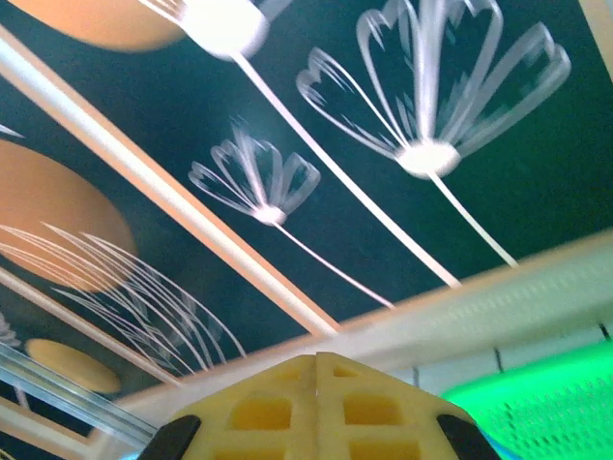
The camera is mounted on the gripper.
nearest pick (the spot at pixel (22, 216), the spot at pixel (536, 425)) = spot at pixel (536, 425)
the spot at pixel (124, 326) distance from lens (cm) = 56
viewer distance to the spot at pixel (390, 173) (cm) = 30
